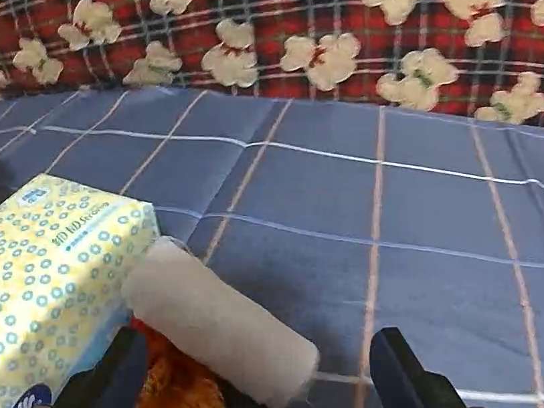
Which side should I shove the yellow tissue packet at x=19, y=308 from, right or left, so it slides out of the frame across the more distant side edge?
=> Left.
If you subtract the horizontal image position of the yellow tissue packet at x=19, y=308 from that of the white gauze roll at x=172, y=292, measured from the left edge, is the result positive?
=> Yes.
